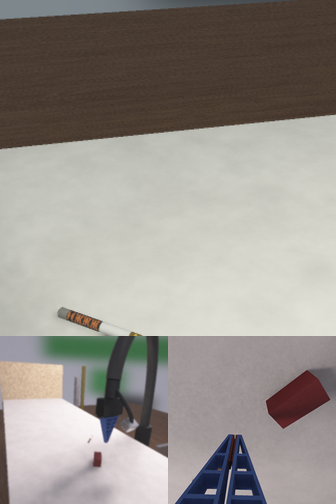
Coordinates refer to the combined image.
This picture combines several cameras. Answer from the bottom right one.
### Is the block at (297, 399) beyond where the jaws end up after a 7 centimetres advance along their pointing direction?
No

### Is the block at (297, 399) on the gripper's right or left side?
Right

